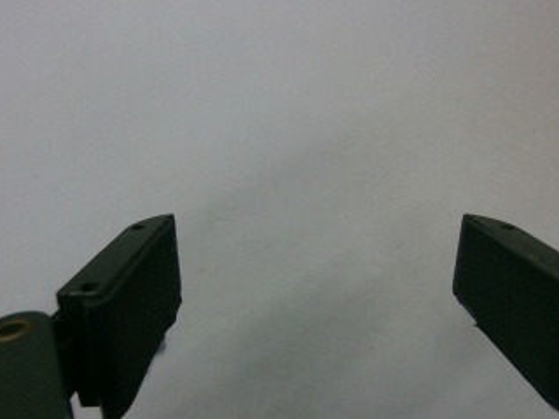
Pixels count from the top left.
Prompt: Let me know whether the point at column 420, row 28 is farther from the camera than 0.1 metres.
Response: yep

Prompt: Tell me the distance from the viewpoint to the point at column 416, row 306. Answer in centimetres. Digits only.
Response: 13.2

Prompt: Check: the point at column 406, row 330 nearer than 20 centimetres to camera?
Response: yep

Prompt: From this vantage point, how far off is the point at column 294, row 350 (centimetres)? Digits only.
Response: 13.0

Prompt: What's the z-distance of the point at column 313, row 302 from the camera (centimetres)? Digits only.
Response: 13.7

